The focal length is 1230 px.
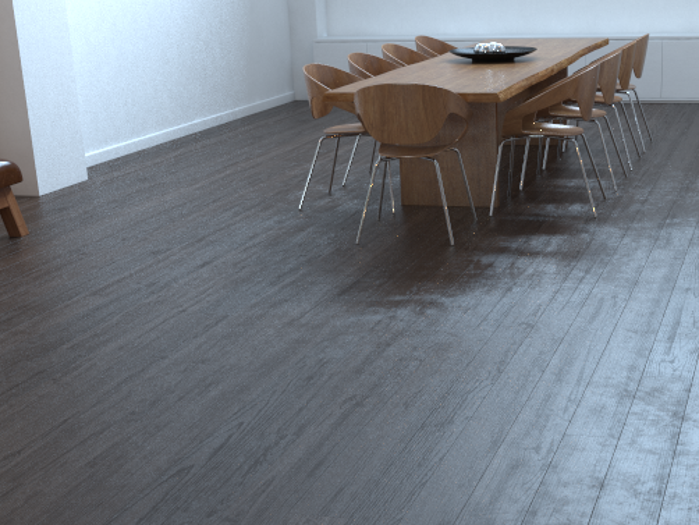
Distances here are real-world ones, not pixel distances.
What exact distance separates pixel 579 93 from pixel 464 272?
5.08ft

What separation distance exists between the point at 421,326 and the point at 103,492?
1801 mm

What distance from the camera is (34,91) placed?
8.33 m

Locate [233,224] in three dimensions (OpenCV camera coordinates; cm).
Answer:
(-66, -21, 722)

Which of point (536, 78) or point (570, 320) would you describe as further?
point (536, 78)

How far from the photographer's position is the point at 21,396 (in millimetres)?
4512

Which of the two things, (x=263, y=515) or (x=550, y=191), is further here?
(x=550, y=191)

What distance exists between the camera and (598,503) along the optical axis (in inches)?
132

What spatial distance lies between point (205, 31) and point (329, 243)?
5.14 metres

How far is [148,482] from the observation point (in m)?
3.69

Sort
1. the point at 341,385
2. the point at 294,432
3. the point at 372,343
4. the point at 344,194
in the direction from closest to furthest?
the point at 294,432
the point at 341,385
the point at 372,343
the point at 344,194

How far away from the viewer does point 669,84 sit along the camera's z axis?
1173 cm

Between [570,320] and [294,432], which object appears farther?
[570,320]

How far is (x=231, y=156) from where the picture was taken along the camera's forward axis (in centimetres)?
968

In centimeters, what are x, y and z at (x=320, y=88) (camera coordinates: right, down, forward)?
(-16, -100, 730)

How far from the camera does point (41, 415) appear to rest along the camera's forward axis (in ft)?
14.1

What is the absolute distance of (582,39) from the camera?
9860 mm

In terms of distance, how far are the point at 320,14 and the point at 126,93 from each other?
3595 millimetres

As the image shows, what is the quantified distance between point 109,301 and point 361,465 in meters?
2.34

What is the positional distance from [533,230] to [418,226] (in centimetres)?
66

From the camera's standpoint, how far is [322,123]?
447 inches

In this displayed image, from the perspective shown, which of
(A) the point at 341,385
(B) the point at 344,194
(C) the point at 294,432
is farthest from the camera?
(B) the point at 344,194

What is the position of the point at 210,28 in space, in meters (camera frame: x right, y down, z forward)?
(-1.22, -2.07, 11.37)
